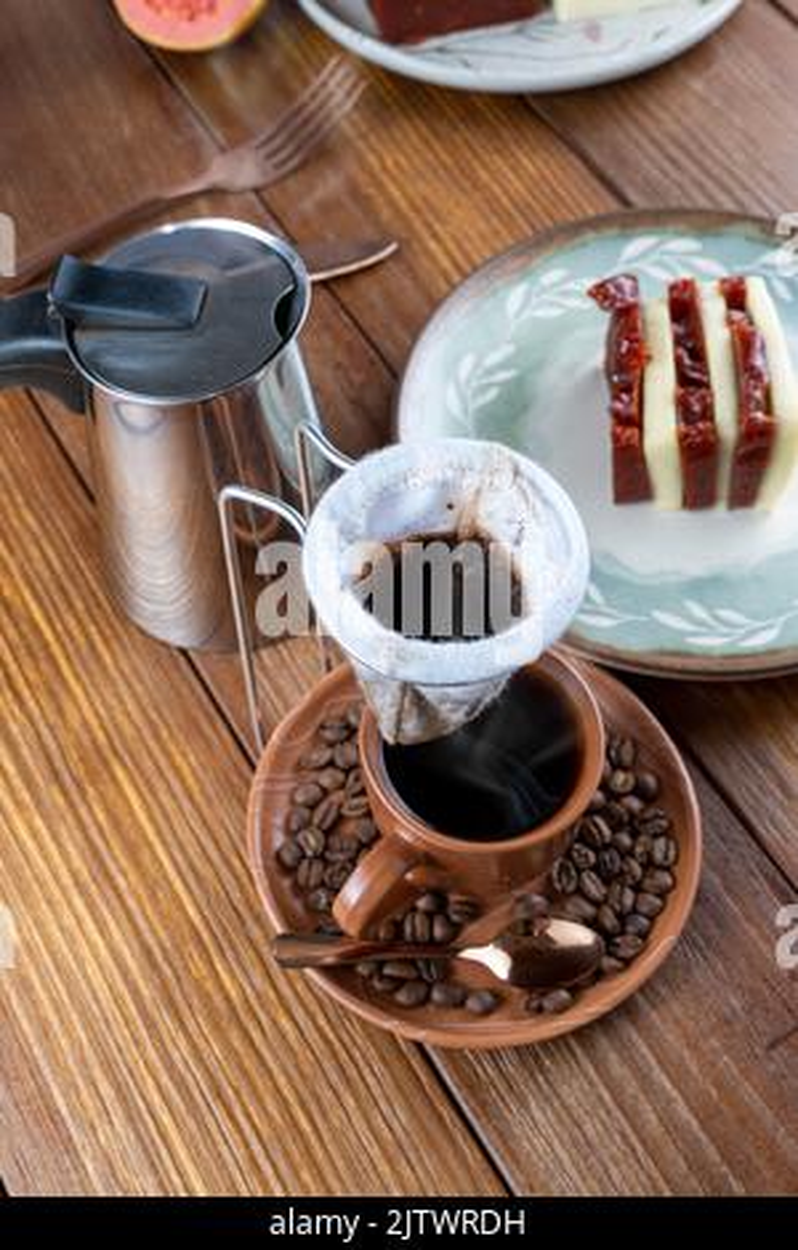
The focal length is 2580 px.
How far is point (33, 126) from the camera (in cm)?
108.2
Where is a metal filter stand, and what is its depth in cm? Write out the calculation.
Location: (299, 530)
Edges: (259, 753), (299, 426)
Size in pixels = √((299 − 259)² + (753 − 426)²) = 329 px
True size ≈ 10.9 cm
Distance = focal length × true size ÷ size in pixels = 2580 × 10.9 ÷ 329 = 85.5 cm
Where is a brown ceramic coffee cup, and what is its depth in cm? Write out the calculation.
Location: (456, 855)
Edges: (336, 916), (602, 730)
Size in pixels = √((602 − 336)² + (916 − 730)²) = 325 px
True size ≈ 9.9 cm
Distance = focal length × true size ÷ size in pixels = 2580 × 9.9 ÷ 325 = 78.6 cm
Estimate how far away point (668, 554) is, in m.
0.934
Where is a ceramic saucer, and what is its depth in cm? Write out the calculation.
Location: (512, 1001)
Edges: (251, 857), (687, 905)
Size in pixels = √((687 − 251)² + (905 − 857)²) = 439 px
True size ≈ 14.4 cm
Distance = focal length × true size ÷ size in pixels = 2580 × 14.4 ÷ 439 = 84.6 cm
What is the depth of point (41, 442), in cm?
98.7
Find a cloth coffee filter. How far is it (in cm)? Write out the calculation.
Location: (442, 509)
Edges: (387, 740), (488, 442)
Size in pixels = √((488 − 387)² + (740 − 442)²) = 315 px
True size ≈ 9.3 cm
Distance = focal length × true size ÷ size in pixels = 2580 × 9.3 ÷ 315 = 76.2 cm
